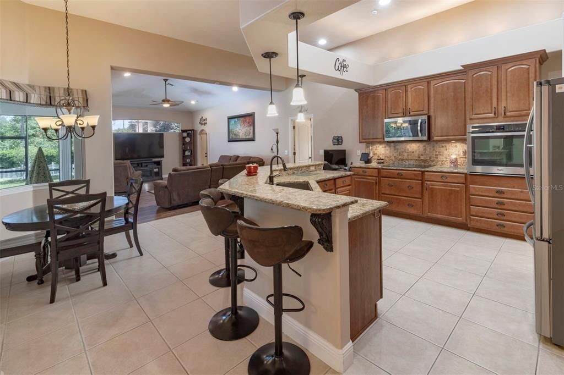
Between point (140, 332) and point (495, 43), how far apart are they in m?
5.50

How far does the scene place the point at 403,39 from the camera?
529 centimetres

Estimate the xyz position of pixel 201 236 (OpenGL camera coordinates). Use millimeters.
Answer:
(-1219, -750, -4289)

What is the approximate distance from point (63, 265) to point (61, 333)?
3.52 feet

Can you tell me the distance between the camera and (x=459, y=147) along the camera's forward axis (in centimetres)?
476

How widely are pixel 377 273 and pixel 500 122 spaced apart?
321 centimetres

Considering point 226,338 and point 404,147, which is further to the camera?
point 404,147

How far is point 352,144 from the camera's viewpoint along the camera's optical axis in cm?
625

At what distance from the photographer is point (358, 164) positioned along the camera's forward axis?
238 inches

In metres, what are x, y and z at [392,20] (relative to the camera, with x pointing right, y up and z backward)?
(1.94, 2.95, -4.95)

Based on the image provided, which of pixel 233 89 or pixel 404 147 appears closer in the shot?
pixel 404 147

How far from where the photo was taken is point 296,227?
1.46m

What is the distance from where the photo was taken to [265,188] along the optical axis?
6.86 feet

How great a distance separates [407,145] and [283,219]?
4.33 meters

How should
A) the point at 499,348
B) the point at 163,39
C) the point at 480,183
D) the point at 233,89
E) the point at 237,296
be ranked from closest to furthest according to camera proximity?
the point at 499,348
the point at 237,296
the point at 480,183
the point at 163,39
the point at 233,89

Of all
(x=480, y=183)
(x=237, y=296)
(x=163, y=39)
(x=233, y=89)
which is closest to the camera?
(x=237, y=296)

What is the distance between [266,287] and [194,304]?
0.72 meters

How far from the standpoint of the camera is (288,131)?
7863mm

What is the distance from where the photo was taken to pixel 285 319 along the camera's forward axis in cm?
201

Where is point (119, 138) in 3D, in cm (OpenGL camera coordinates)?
(-604, 184, -1050)

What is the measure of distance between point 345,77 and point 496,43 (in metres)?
2.13

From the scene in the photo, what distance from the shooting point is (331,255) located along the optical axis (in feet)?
5.41

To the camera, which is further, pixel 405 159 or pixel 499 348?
pixel 405 159
